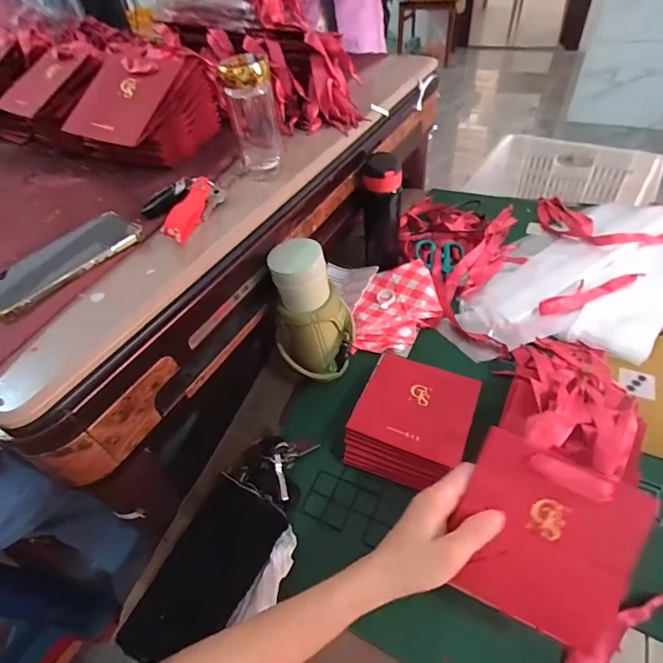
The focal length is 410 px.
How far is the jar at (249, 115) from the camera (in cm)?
50.4
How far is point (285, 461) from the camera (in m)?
0.52
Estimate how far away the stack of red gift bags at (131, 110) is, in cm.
59.3
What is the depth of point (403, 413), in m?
0.52
